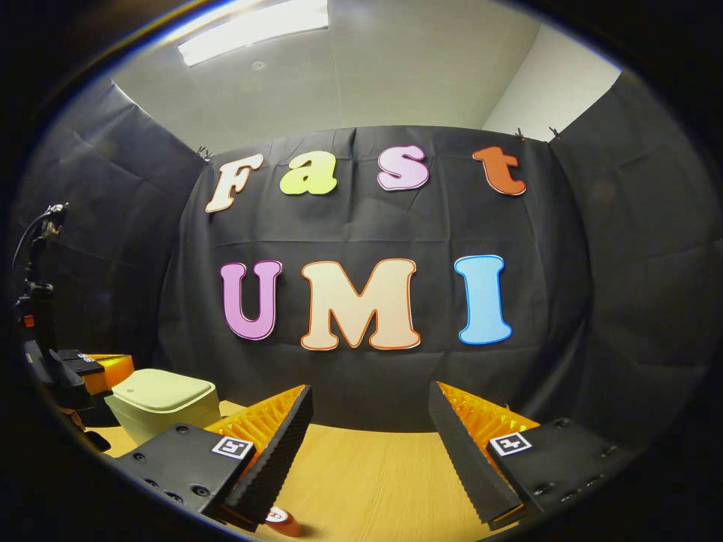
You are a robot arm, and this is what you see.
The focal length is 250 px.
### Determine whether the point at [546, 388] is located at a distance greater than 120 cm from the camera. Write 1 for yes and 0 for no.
0

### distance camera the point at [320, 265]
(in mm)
Somewhere near 747 mm.

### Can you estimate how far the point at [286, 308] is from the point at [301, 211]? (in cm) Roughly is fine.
approx 38 cm

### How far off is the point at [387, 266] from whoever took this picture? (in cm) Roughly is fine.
I'd say 71 cm.

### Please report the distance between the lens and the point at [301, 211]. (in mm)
It's 813 mm away.

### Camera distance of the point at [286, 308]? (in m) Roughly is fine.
Approximately 0.73 m.

